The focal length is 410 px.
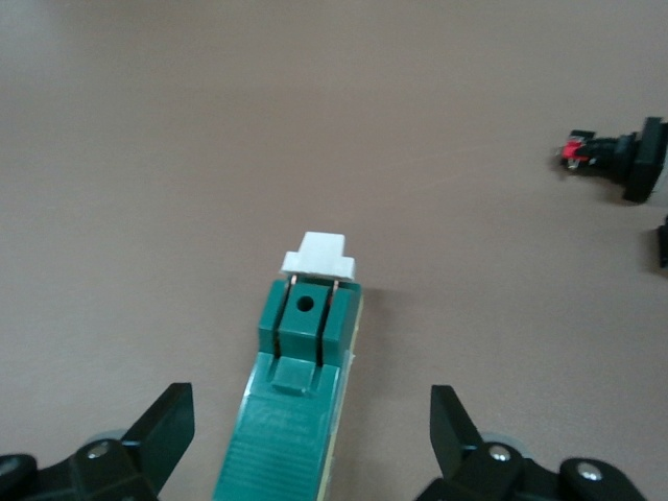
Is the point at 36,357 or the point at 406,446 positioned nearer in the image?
the point at 406,446

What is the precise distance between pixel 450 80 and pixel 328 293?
270 millimetres

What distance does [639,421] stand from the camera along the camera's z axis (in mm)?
200

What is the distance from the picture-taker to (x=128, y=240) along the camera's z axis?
292 mm

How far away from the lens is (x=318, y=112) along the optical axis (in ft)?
1.179

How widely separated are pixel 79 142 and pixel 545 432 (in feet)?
1.377

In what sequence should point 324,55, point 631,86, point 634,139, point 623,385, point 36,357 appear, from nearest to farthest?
point 623,385
point 36,357
point 634,139
point 631,86
point 324,55

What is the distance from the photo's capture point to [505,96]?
1.157ft

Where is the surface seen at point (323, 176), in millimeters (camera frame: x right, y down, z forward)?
(-11, -61, 314)

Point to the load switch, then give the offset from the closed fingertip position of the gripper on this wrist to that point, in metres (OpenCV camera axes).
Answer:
(299,418), offset (-0.007, 0.012, 0.019)

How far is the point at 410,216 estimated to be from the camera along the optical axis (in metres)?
0.285

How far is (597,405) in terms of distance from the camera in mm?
206

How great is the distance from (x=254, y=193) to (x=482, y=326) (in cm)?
18.8

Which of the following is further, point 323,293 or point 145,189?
point 145,189

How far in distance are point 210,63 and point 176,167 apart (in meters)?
0.156

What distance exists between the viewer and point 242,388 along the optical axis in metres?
0.226

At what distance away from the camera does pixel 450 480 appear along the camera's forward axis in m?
0.088

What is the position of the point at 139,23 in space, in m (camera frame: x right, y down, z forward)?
(-0.240, -0.280, 0.485)
